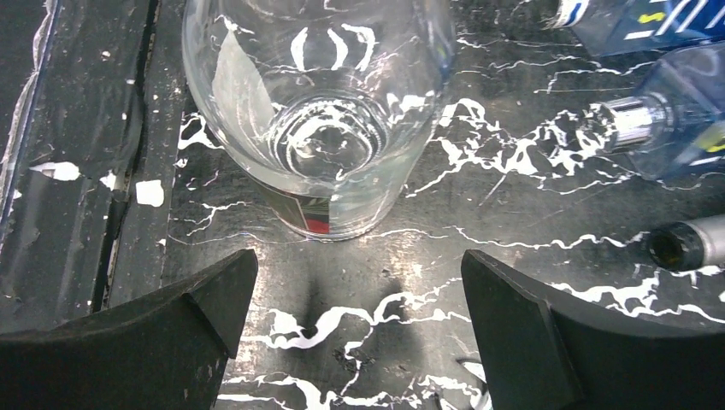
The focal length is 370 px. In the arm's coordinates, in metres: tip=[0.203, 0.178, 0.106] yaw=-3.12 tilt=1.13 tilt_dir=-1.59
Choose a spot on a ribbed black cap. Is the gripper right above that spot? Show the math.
Ribbed black cap: at (675, 247)
Going straight down, the gripper lands at: (346, 274)
Gap right in the picture ~ 0.184 m
Gap up in the picture ~ 0.009 m
Picture right, in the arm's axes = (cos(yaw), sin(yaw)) = (cos(-3.12), sin(-3.12)) = (-1.000, -0.022)
Picture up, in the arm's axes = (-sin(yaw), cos(yaw)) = (0.022, -1.000)
Move = gap right * picture right + gap up * picture up = 0.184 * (-1.000, -0.022) + 0.009 * (0.022, -1.000) = (-0.184, -0.013) m
New position = tip + move = (0.203, 0.178) + (-0.184, -0.013) = (0.019, 0.165) m
Length of the move = sqrt((-0.184)**2 + (-0.013)**2) = 0.184 m
Lined up (within 0.02 m)? 0.184 >= 0.02, so no
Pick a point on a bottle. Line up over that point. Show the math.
Bottle: at (617, 26)
Going straight down, the gripper lands at: (346, 274)
Gap right in the picture ~ 0.173 m
Gap up in the picture ~ 0.153 m
Picture right, in the arm's axes = (cos(yaw), sin(yaw)) = (cos(-3.12), sin(-3.12)) = (-1.000, -0.022)
Picture up, in the arm's axes = (-sin(yaw), cos(yaw)) = (0.022, -1.000)
Move = gap right * picture right + gap up * picture up = 0.173 * (-1.000, -0.022) + 0.153 * (0.022, -1.000) = (-0.170, -0.157) m
New position = tip + move = (0.203, 0.178) + (-0.170, -0.157) = (0.033, 0.021) m
Length of the move = sqrt((-0.170)**2 + (-0.157)**2) = 0.231 m
Lined up already (within 0.02 m)? 0.231 >= 0.02, so no
